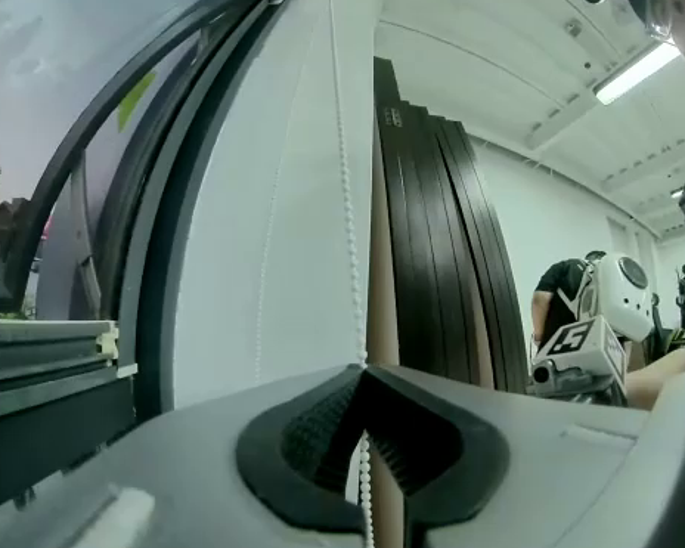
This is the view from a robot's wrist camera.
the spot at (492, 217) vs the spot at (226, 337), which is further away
The spot at (492, 217) is farther.

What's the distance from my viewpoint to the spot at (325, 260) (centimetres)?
Around 28.9 cm.

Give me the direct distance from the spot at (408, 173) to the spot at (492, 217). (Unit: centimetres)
Looks like 33.1 cm.

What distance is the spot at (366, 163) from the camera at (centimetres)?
Its depth is about 31.5 cm.

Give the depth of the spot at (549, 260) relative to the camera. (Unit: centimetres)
Somewhere near 166.8 cm.

